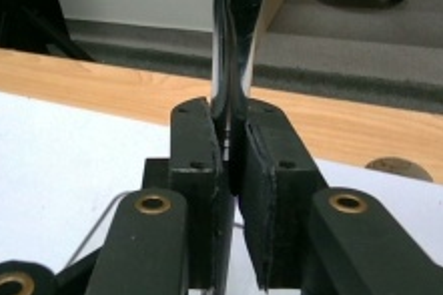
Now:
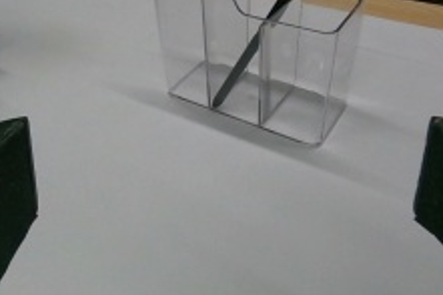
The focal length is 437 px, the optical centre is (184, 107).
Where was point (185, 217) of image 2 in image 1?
out of view
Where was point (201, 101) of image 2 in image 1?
out of view
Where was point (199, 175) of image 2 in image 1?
out of view
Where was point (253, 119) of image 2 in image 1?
out of view
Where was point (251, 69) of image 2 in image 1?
out of view
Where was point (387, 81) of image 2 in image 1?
out of view
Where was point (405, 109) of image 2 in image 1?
out of view
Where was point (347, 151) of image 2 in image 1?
out of view
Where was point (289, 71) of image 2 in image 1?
out of view
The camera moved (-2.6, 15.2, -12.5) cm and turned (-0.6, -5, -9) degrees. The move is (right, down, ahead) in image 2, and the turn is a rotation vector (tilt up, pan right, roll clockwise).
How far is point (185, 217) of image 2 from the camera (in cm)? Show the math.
Same point in image 1: out of view, so can't triangulate
Depth by eye ~ 25.1 cm
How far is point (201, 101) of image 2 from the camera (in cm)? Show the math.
Same point in image 1: out of view, so can't triangulate
Depth by eye ~ 32.8 cm
